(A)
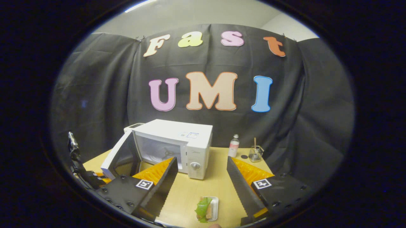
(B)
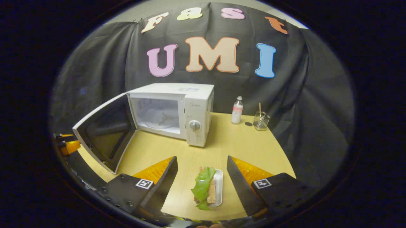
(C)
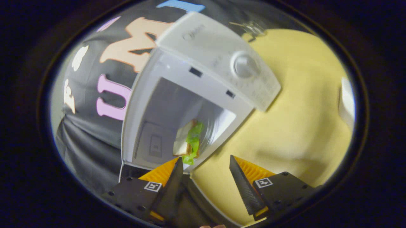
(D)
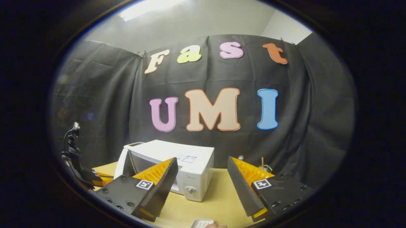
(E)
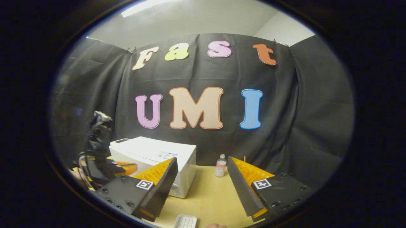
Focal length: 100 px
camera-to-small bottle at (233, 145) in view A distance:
61 cm.
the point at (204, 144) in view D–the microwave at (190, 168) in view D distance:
38 cm.
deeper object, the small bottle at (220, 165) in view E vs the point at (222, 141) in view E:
The point at (222, 141) in view E.
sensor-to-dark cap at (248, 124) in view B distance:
63 cm.
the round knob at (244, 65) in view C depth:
12 cm.
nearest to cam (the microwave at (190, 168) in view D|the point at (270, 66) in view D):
The microwave at (190, 168) in view D.
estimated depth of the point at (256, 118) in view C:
22 cm.
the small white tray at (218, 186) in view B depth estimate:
25 cm.
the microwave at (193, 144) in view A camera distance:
38 cm.
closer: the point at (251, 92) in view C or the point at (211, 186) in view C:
The point at (251, 92) in view C.
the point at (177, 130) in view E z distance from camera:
70 cm.
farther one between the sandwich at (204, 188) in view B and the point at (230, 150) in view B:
The point at (230, 150) in view B.
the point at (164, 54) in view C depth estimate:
11 cm.
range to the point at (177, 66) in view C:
12 cm.
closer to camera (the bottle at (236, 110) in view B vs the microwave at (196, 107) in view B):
The microwave.
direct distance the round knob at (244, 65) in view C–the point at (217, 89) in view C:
7 cm.
